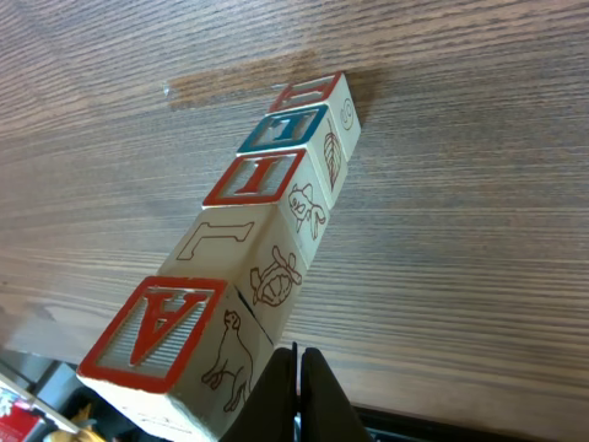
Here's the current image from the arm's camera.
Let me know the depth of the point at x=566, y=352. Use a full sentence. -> The range from the camera to the point at x=566, y=352 is 25.2 centimeters.
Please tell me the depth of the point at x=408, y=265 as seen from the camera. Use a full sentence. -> The range from the camera to the point at x=408, y=265 is 24.6 centimeters.
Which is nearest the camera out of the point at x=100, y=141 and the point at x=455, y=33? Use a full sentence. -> Between the point at x=455, y=33 and the point at x=100, y=141, the nearer to the camera turns out to be the point at x=455, y=33.
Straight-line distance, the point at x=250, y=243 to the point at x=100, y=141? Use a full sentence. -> Measured point to point, the point at x=250, y=243 and the point at x=100, y=141 are 20.3 centimeters apart.
